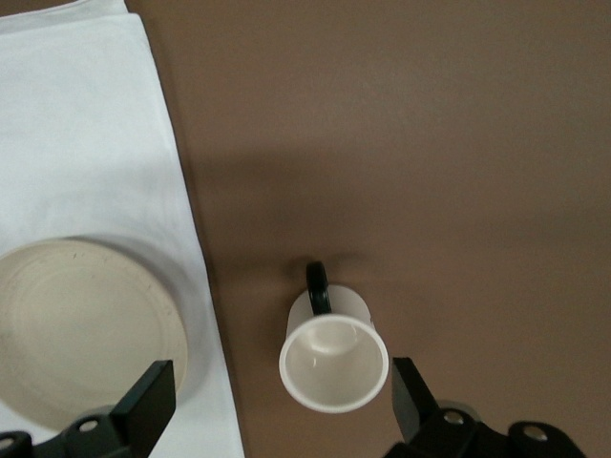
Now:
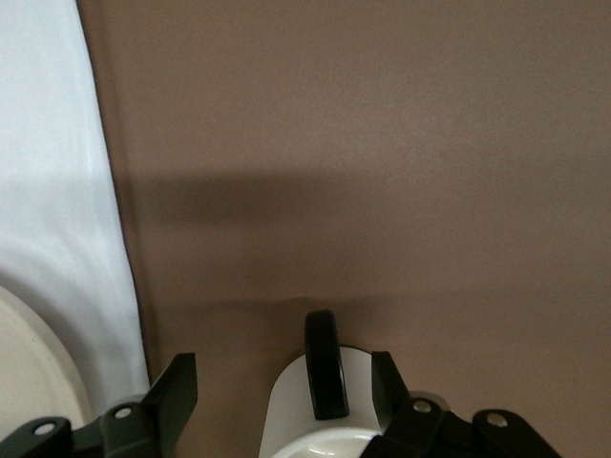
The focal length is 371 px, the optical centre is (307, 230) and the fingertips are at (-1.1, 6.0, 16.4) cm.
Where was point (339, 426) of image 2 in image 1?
[326, 315]
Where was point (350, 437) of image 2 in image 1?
[334, 320]
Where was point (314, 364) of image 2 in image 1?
[314, 286]
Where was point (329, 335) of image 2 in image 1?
[323, 272]
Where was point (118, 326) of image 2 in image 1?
[193, 273]
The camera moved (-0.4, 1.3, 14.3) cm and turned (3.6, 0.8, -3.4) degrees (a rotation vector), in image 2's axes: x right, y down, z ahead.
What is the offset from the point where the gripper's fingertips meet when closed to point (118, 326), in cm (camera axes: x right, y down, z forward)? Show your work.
In image 1: (193, 273)
Lens distortion: small
Without the rotation = (193, 273) rotated by (-3.6, -0.8, 3.4) degrees = (183, 290)
Disparity in x = 183 − 118 = 65 px
Pixels from centre = 183 − 307 = -124 px
Depth = (focal length × move right − pixels from centre × move ahead) ÷ disparity = (371 × (-0.4) − (-124) × 14.3) ÷ 65 = (-148.4 − (-1773.2)) ÷ 65 = 1624.8 ÷ 65 = 25.0 cm
Right of the camera = (x − centre x) × depth ÷ focal length = (118 − 307) × 25.0 ÷ 371 = -12.7 cm
Down from the camera = (y − centre y) × depth ÷ focal length = (326 − 230) × 25.0 ÷ 371 = 6.5 cm
From the fingertips = (right, down, depth) − fingertips = (-12.7, 6.5, 25.0) − (-1.1, 6.0, 16.4) = (-11.6, 0.5, 8.6) cm
Between the fingers? no
